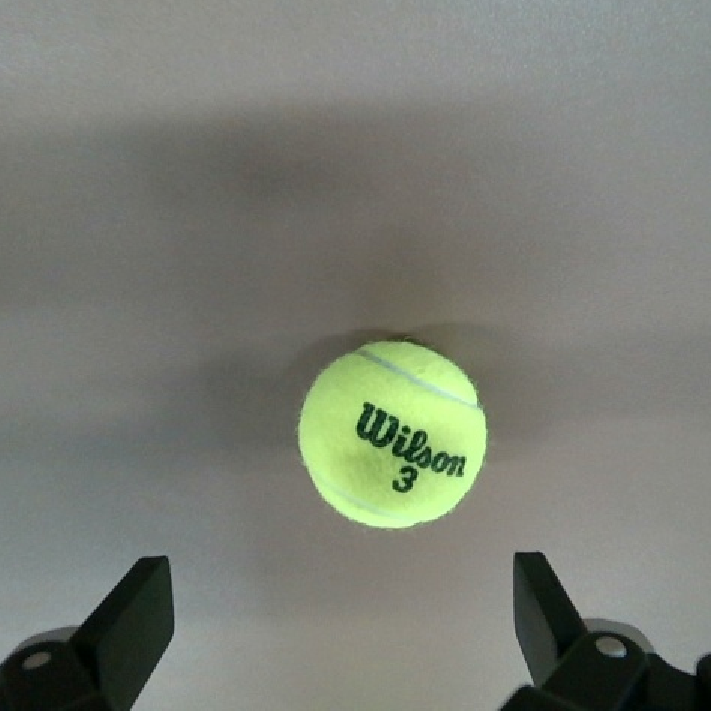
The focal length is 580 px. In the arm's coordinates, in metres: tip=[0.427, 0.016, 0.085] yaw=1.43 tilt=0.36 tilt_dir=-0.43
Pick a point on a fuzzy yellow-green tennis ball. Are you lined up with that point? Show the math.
Fuzzy yellow-green tennis ball: pixel (393, 434)
Where the gripper would land: (359, 483)
Gap right in the image ~ 0.012 m
Gap up in the image ~ 0.018 m
Image right, in the arm's axes = (cos(yaw), sin(yaw)) = (cos(1.43), sin(1.43)) = (0.140, 0.990)
Image up, in the arm's axes = (-sin(yaw), cos(yaw)) = (-0.990, 0.140)
Move = gap right * image right + gap up * image up = 0.012 * (0.140, 0.990) + 0.018 * (-0.990, 0.140) = (-0.016, 0.014) m
Goal = tip + move = (0.427, 0.016) + (-0.016, 0.014) = (0.411, 0.030) m
Distance to move = sqrt((-0.016)**2 + 0.014**2) = 0.021 m
Lined up (within 0.02 m)? 0.021 >= 0.02, so no
